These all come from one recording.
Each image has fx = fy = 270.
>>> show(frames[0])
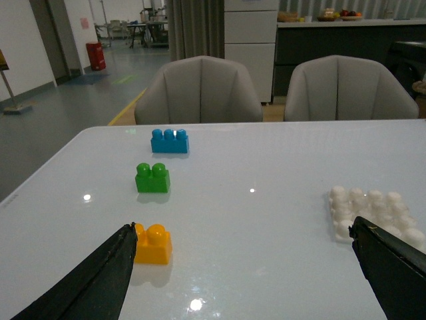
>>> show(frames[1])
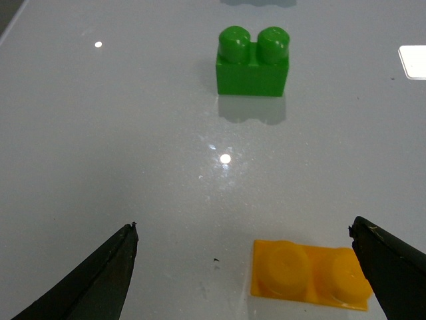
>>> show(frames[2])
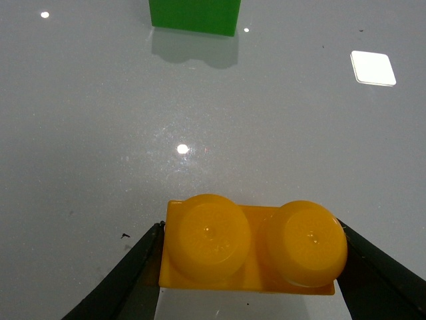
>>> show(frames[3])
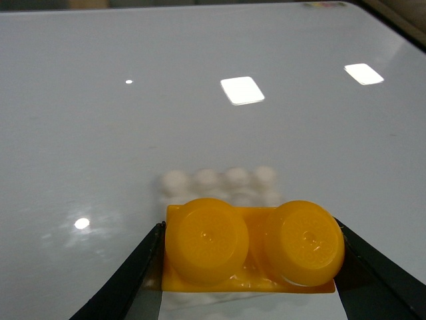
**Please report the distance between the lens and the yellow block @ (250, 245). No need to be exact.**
91 millimetres

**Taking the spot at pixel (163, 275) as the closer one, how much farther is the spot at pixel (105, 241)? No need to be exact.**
151 millimetres

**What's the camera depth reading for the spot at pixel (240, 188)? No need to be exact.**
265 millimetres

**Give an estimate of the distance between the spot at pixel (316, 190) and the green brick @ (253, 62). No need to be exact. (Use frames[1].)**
118 millimetres

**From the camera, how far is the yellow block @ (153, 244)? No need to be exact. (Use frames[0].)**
377 millimetres

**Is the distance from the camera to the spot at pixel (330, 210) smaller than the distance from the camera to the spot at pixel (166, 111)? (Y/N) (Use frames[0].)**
Y

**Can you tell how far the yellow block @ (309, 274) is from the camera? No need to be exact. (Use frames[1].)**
141 millimetres

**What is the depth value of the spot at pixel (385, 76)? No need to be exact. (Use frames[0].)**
972 millimetres

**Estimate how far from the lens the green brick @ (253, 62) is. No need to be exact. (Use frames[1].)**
223 millimetres

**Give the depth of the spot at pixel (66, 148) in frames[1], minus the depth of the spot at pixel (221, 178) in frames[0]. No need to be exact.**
-350 millimetres

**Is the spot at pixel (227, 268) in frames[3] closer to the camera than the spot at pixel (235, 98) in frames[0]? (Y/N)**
Y

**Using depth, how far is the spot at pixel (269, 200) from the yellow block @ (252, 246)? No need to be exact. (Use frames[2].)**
65 millimetres

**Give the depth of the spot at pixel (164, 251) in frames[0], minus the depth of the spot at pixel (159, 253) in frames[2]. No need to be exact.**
289 millimetres

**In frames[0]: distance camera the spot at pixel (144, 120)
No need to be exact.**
981 millimetres

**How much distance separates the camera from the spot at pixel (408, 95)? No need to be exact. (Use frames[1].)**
253 millimetres

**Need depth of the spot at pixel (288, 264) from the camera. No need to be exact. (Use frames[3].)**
79 millimetres

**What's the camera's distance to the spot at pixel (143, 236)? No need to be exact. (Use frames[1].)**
204 millimetres

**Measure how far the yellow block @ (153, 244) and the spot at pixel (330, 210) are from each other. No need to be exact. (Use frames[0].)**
322 millimetres

